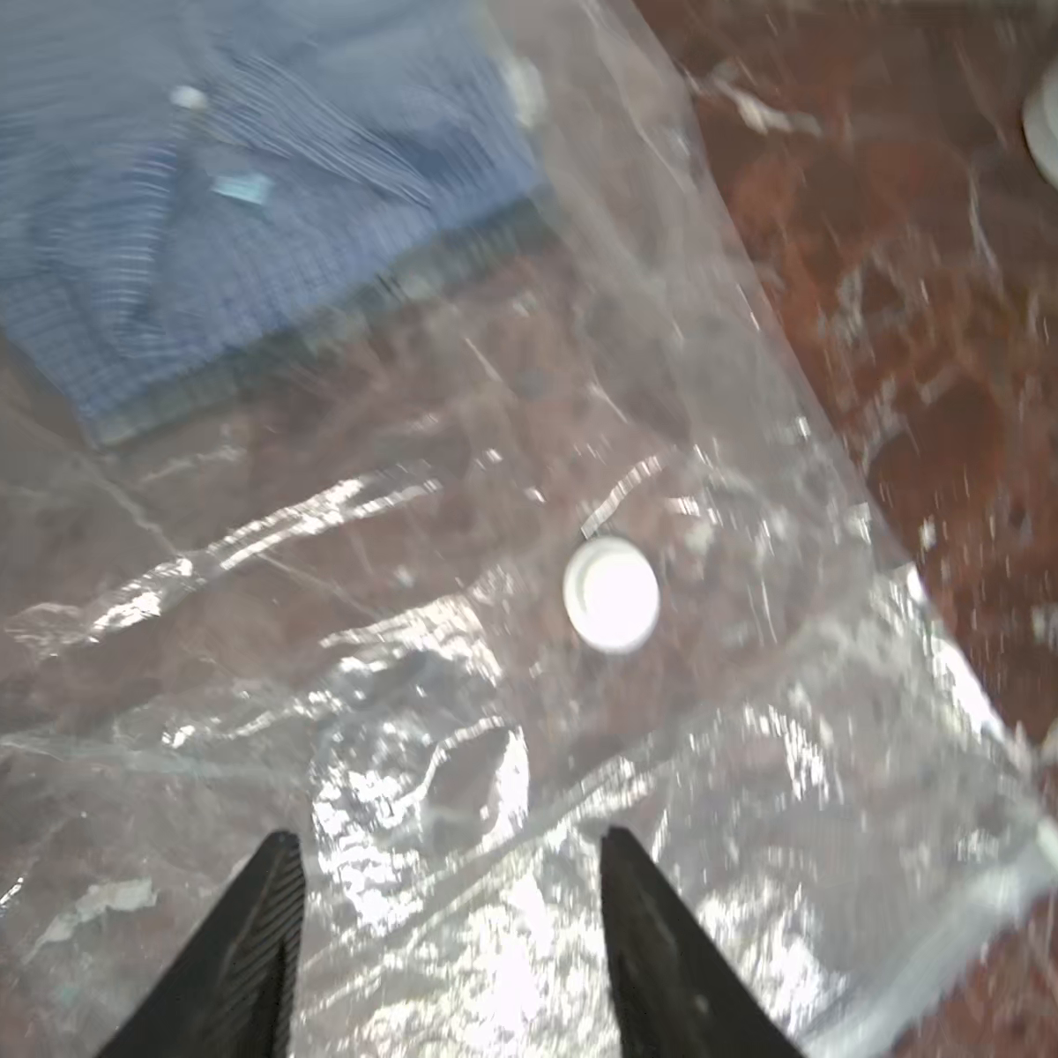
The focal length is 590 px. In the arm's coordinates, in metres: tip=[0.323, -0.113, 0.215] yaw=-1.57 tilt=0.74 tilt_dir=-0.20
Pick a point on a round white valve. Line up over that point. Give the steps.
Round white valve: pixel (608, 622)
Where the gripper would land: (380, 746)
Offset right in the image ≈ 0.118 m
Offset up in the image ≈ 0.057 m
Image right, in the arm's axes = (cos(yaw), sin(yaw)) = (cos(-1.57), sin(-1.57)) = (0.001, -1.000)
Image up, in the arm's axes = (-sin(yaw), cos(yaw)) = (1.000, 0.001)
Move = offset right × image right + offset up × image up = 0.118 × (0.001, -1.000) + 0.057 × (1.000, 0.001) = (0.057, -0.118) m
Goal = tip + move = (0.323, -0.113) + (0.057, -0.118) = (0.380, -0.231) m
Distance to move = √(0.057² + (-0.118)²) = 0.131 m
Already lined up (within 0.02 m)? 0.131 ≥ 0.02, so no
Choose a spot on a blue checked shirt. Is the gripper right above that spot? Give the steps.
Blue checked shirt: pixel (155, 170)
Where the gripper would land: (380, 746)
Offset right in the image ≈ -0.116 m
Offset up in the image ≈ 0.243 m
Image right, in the arm's axes = (cos(yaw), sin(yaw)) = (cos(-1.57), sin(-1.57)) = (0.001, -1.000)
Image up, in the arm's axes = (-sin(yaw), cos(yaw)) = (1.000, 0.001)
Move = offset right × image right + offset up × image up = -0.116 × (0.001, -1.000) + 0.243 × (1.000, 0.001) = (0.243, 0.116) m
Goal = tip + move = (0.323, -0.113) + (0.243, 0.116) = (0.566, 0.003) m
Distance to move = √(0.243² + 0.116²) = 0.269 m
Lined up (within 0.02 m)? 0.269 ≥ 0.02, so no
